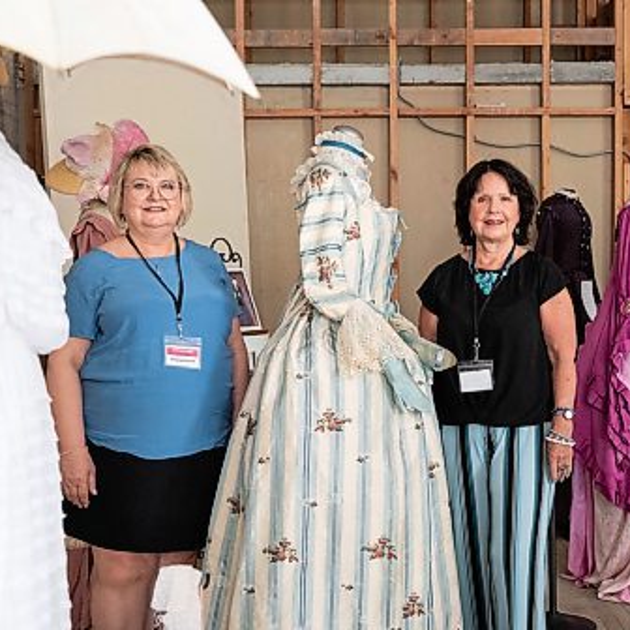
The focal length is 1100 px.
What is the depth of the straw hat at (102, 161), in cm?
373.4
